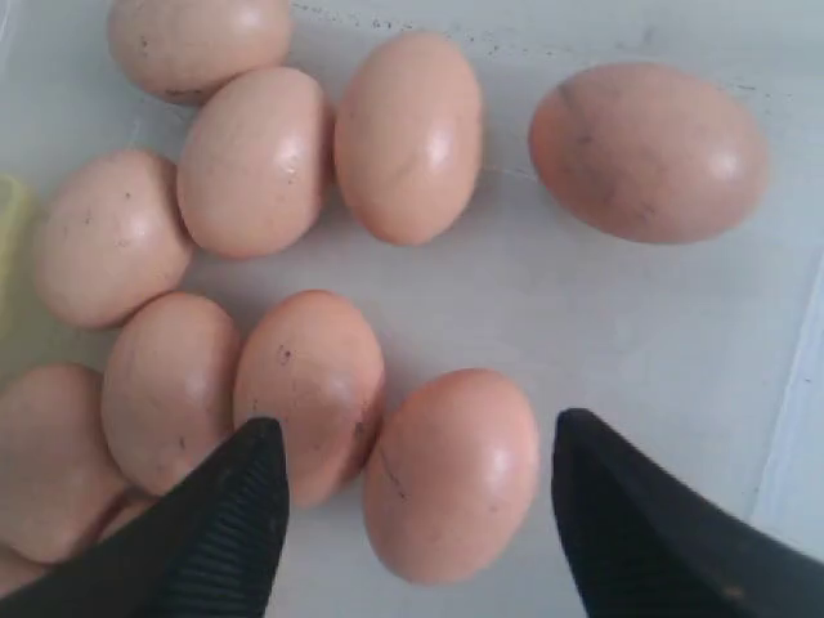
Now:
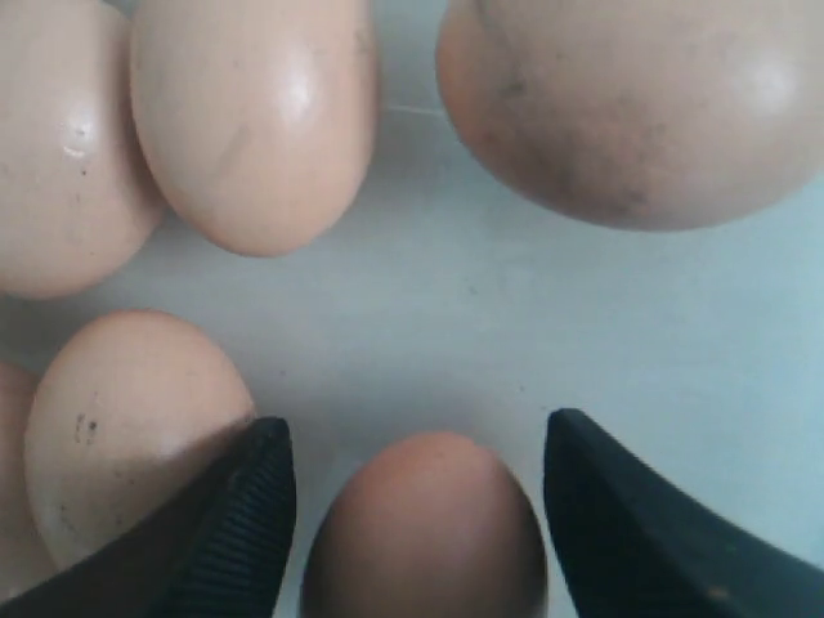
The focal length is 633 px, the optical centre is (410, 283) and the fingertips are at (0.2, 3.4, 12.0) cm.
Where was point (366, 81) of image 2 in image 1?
[478, 140]
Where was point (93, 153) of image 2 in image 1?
[298, 172]
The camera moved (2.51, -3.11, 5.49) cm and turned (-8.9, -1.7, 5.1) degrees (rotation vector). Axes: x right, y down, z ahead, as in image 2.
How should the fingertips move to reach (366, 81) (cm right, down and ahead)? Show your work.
In image 1: (478, 140)
Lens distortion: small
With the camera's turn undone = (478, 140) rotated by (8.9, 1.7, -5.1) degrees = (483, 25)
Parallax in x = 483 - 366 = 117 px
Pixels from centre = 483 - 410 = 73 px
Depth = (focal length * move right - pixels from centre * move ahead) / parallax = (633 * 2.51 - 73 * 5.49) / 117 = (1588.83 - 400.77) / 117 = 1188.06 / 117 = 10.2 cm
Right of the camera = (x - centre x) * depth / focal length = (366 - 410) * 10.2 / 633 = -0.7 cm
Down from the camera = (y - centre y) * depth / focal length = (81 - 283) * 10.2 / 633 = -3.3 cm
From the fingertips = (right, down, depth) - fingertips = (-0.7, -3.3, 10.2) - (0.2, 3.4, 12.0) = (-0.9, -6.7, -1.8) cm
Between the fingers? no
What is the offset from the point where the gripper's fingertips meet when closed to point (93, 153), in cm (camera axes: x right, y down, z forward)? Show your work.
In image 1: (298, 172)
Lens distortion: small
With the camera's turn undone = (298, 172) rotated by (8.9, 1.7, -5.1) degrees = (299, 78)
Parallax in x = 299 - 93 = 206 px
Pixels from centre = 299 - 410 = -111 px
Depth = (focal length * move right - pixels from centre * move ahead) / parallax = (633 * 2.51 - (-111) * 5.49) / 206 = (1588.83 - (-609.39)) / 206 = 2198.22 / 206 = 10.7 cm
Right of the camera = (x - centre x) * depth / focal length = (93 - 410) * 10.7 / 633 = -5.4 cm
Down from the camera = (y - centre y) * depth / focal length = (153 - 283) * 10.7 / 633 = -2.2 cm
From the fingertips = (right, down, depth) - fingertips = (-5.4, -2.2, 10.7) - (0.2, 3.4, 12.0) = (-5.6, -5.6, -1.3) cm
Between the fingers? no
